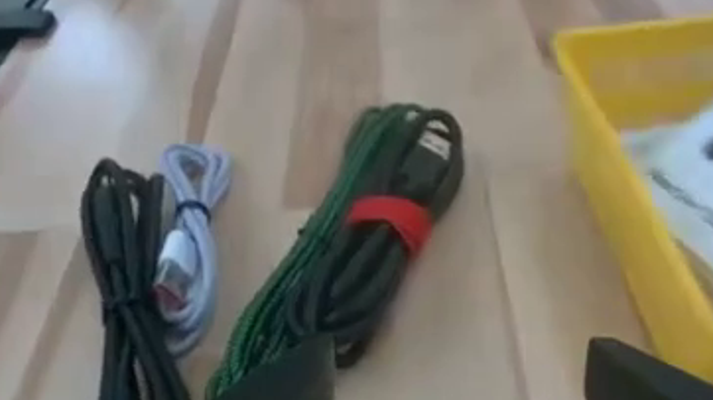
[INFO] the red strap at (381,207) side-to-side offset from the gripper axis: Left 19 millimetres.
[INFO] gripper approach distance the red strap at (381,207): 137 millimetres.
